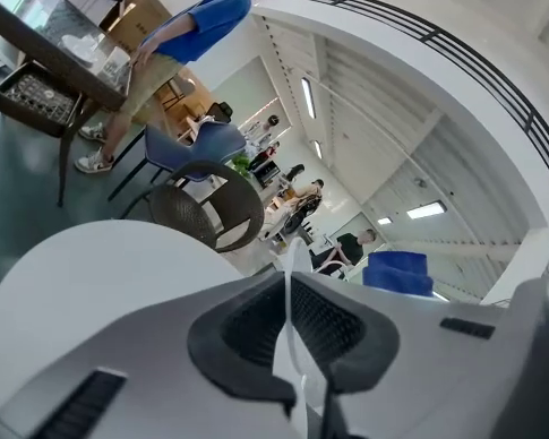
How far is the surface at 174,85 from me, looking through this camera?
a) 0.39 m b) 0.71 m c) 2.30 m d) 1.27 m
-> c)
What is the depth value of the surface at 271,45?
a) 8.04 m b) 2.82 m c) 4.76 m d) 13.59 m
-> b)
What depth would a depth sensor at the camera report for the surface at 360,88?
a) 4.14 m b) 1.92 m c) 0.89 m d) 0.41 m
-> b)
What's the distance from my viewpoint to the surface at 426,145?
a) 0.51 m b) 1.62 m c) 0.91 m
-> b)
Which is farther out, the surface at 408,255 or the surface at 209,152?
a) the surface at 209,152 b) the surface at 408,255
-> a)
